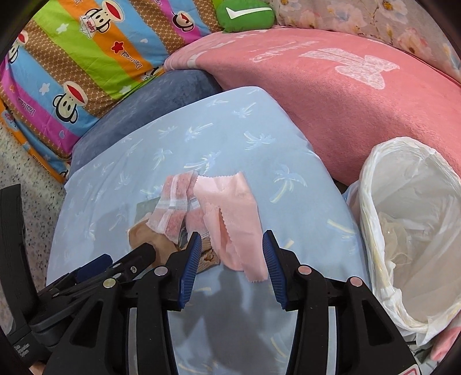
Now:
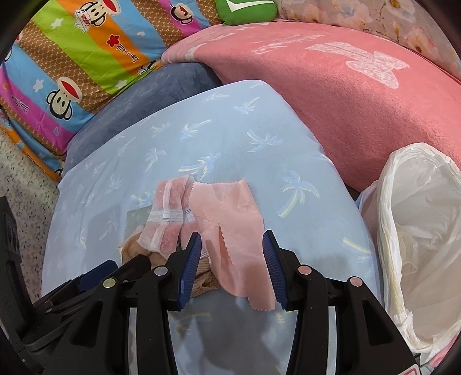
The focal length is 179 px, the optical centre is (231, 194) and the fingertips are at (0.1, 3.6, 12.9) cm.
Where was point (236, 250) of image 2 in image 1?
[233, 229]
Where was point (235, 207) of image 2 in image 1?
[233, 195]
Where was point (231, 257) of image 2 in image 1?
[229, 234]
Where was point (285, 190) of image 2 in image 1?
[276, 181]
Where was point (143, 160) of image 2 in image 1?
[150, 159]
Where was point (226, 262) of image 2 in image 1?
[226, 240]
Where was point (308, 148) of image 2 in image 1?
[297, 146]
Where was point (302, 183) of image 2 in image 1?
[291, 175]
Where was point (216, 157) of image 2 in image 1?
[217, 155]
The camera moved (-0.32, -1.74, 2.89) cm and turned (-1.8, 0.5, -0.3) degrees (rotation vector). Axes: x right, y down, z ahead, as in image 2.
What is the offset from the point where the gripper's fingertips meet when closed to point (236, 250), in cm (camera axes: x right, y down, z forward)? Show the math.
Same point in image 1: (233, 229)
Lens distortion: small
Corrected for the turn = (233, 229) rotated by (1.8, -0.5, 0.3) degrees = (231, 223)
Parallax in y = 223 - 250 = -27 px
Pixels from centre = 223 - 194 = 29 px
Depth = (focal length * move down - pixels from centre * move ahead) / parallax = (179 * (-1.74) - 29 * 2.89) / (-27) = (-311.46 - 83.81) / (-27) = -395.27 / (-27) = 14.6 cm
Right of the camera ≈ 0.4 cm
Down from the camera ≈ 4.8 cm
Offset = (right, down, depth) - fingertips = (0.4, 4.8, 14.6) - (0.1, 3.6, 12.9) = (0.3, 1.2, 1.7) cm
If I closed now, would that point be between the fingertips? maybe
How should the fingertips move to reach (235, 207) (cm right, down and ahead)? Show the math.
Same point in image 1: (233, 195)
Lens distortion: small
Corrected for the turn = (233, 195) rotated by (1.8, -0.5, 0.3) degrees = (231, 189)
Parallax in y = 189 - 207 = -18 px
Pixels from centre = 189 - 194 = -5 px
Depth = (focal length * move down - pixels from centre * move ahead) / parallax = (179 * (-1.74) - (-5) * 2.89) / (-18) = (-311.46 - (-14.45)) / (-18) = -297.01 / (-18) = 16.5 cm
Right of the camera = (x - centre x) * depth / focal length = (235 - 231) * 16.5 / 179 = 0.4 cm
Down from the camera = (y - centre y) * depth / focal length = (207 - 194) * 16.5 / 179 = 1.2 cm
Offset = (right, down, depth) - fingertips = (0.4, 1.2, 16.5) - (0.1, 3.6, 12.9) = (0.3, -2.4, 3.6) cm
If I closed now, would that point be between the fingertips? no
